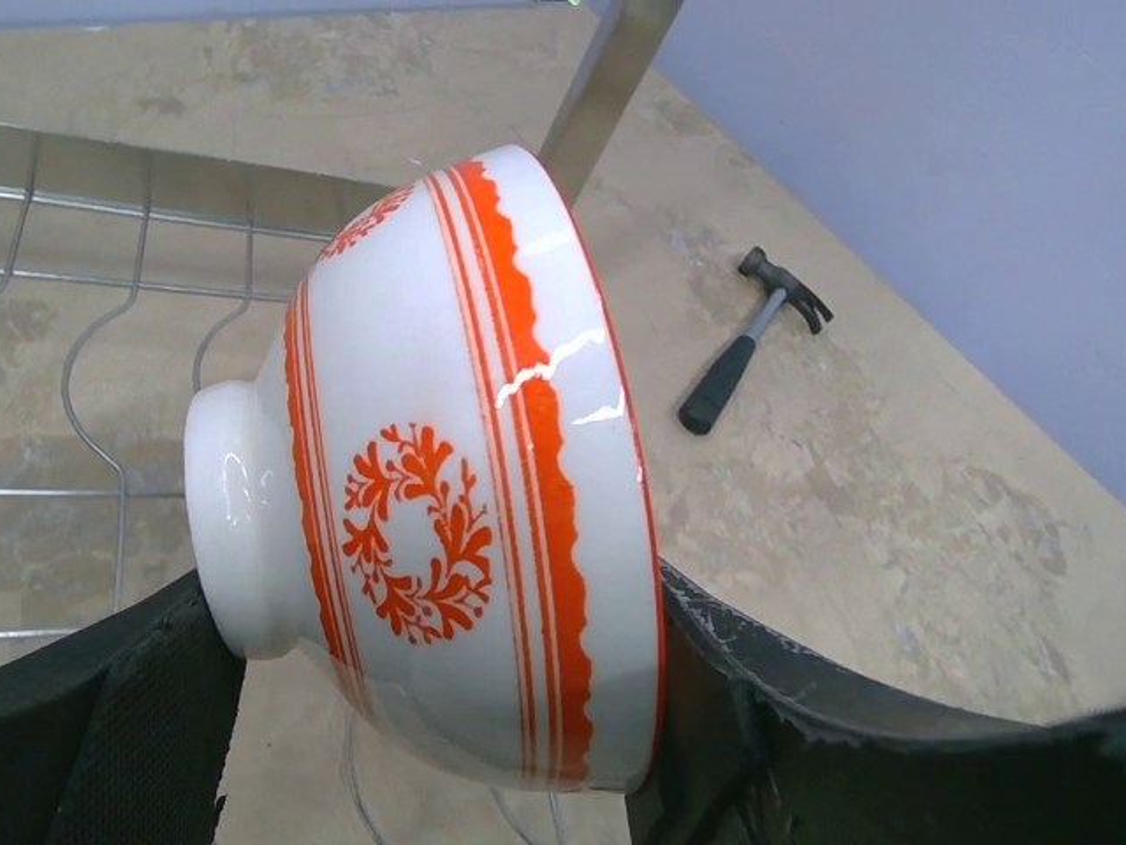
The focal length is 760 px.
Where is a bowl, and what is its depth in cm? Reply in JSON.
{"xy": [421, 502], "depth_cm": 9.1}
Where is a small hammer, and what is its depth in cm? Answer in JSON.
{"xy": [704, 404], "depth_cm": 38.2}
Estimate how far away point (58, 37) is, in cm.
39.3
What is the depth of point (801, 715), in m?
0.068
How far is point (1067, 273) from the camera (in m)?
0.479
